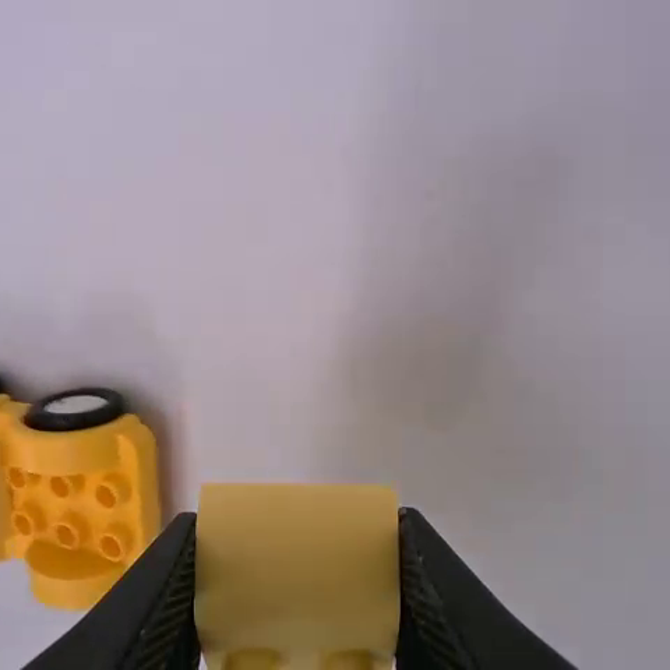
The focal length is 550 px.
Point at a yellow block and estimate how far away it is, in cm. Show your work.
Location: (298, 561)
Edges: (196, 577), (398, 577)
Span in pixels = 398 - 196 = 202 px
Physical span ≈ 3.0 cm
Depth = focal length * physical span / span in pixels = 550 * 3.0 / 202 = 8.2 cm
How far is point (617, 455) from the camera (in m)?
0.128
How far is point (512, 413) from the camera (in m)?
0.133
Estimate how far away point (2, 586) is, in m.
0.212
